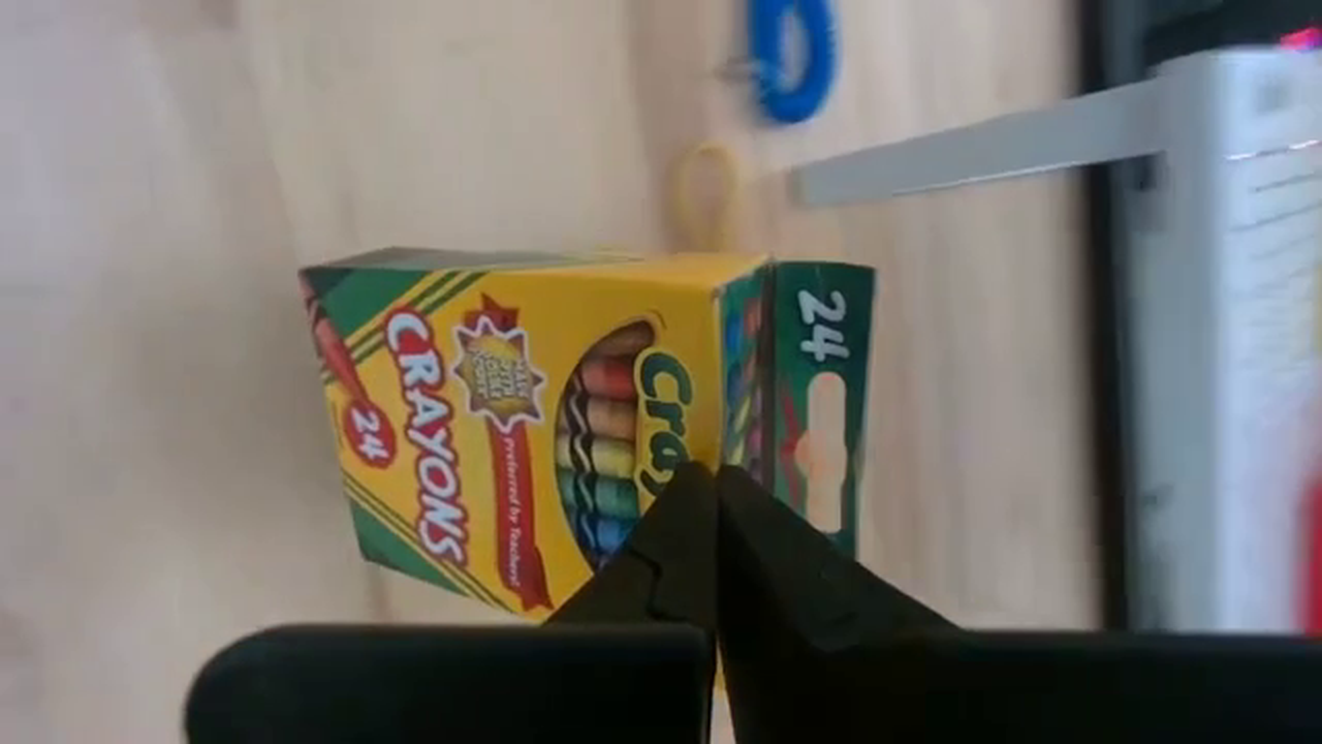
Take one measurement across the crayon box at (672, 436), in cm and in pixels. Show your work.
True size ≈ 11.0 cm
Edge pixels: (334, 430), (859, 440)
Size in pixels = √((859 − 334)² + (440 − 430)²) = 525 px
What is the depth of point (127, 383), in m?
0.157
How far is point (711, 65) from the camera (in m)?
0.234
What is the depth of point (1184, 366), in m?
0.157
